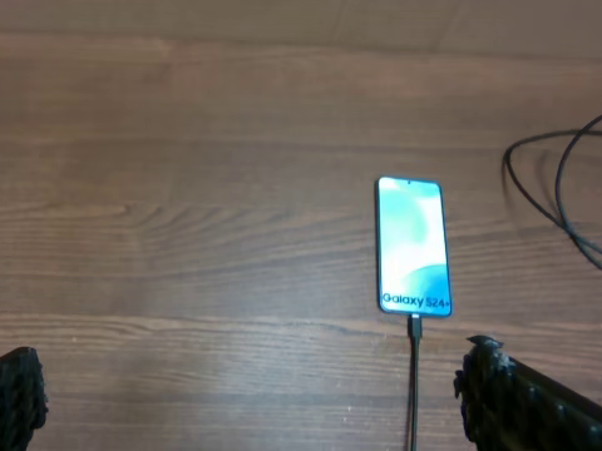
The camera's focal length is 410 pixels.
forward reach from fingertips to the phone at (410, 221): 34.1 cm
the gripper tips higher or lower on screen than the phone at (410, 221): lower
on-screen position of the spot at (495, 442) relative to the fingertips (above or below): below
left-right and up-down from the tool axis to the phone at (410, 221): 19.0 cm right, then 12.3 cm down
